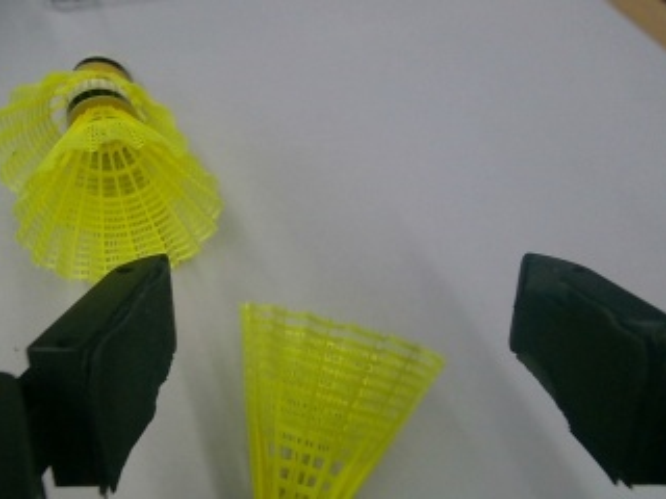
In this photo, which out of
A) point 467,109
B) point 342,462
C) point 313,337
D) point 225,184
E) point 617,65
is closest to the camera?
point 342,462

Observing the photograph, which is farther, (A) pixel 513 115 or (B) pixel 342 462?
(A) pixel 513 115

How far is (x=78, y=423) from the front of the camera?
2.46 inches

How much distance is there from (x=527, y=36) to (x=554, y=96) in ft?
0.18

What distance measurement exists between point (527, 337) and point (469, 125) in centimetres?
18.0

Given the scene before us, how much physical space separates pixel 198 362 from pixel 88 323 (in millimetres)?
97

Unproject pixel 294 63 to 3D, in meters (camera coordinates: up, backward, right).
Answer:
(0.103, -0.249, -0.021)

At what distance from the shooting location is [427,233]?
208 millimetres

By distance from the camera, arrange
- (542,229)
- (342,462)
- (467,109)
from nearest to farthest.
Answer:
(342,462)
(542,229)
(467,109)

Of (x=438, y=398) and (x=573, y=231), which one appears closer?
(x=438, y=398)

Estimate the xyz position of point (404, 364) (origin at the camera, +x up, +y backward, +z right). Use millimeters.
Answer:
(-44, -175, 27)

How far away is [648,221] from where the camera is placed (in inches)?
9.37

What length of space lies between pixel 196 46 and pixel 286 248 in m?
0.13

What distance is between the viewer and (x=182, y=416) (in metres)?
0.15

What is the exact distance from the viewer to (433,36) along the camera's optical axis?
0.933ft

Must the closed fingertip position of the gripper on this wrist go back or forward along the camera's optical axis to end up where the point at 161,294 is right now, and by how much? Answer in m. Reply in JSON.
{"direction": "back", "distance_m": 0.025}

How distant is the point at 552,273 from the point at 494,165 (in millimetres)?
163

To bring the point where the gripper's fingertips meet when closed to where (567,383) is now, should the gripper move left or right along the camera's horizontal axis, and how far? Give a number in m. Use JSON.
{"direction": "right", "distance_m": 0.041}

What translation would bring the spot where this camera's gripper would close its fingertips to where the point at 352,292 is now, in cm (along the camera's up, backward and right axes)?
(-1.1, -7.3, 0.7)

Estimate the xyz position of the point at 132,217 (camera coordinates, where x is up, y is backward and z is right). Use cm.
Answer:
(1.3, -17.6, -8.0)

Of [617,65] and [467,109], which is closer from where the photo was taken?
[467,109]

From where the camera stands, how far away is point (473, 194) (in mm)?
225

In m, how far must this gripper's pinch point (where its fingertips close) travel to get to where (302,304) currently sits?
0.07

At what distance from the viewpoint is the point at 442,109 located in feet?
0.83

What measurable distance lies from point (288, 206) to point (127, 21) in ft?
0.48

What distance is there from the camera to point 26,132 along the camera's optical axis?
15.6 cm

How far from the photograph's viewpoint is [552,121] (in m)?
0.27
